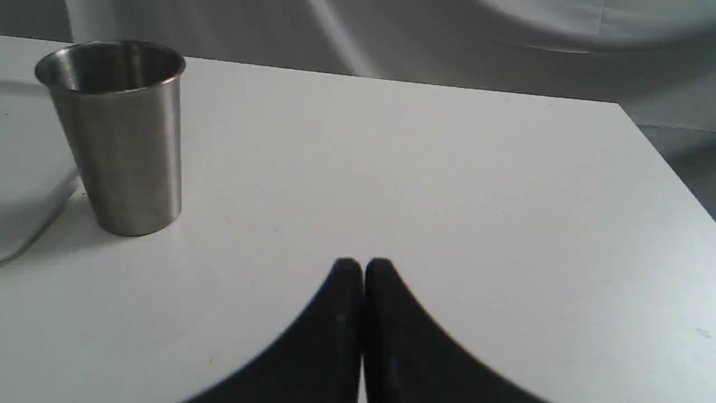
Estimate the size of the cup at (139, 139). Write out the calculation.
Actual span ≈ 12.7 cm
Opposite edges: (98, 41), (174, 219)
Apparent span = √((174 - 98)² + (219 - 41)²) = 194 px
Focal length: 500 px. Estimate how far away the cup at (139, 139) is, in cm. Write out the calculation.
Distance = focal length · actual span / apparent span = 500 · 12.7 / 194 = 32.7 cm
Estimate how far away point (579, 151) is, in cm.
53.5
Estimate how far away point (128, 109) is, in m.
0.28
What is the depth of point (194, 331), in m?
0.28
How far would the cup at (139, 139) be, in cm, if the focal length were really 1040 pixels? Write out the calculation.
Distance = focal length · actual span / apparent span = 1040 · 12.7 / 194 = 68.1 cm
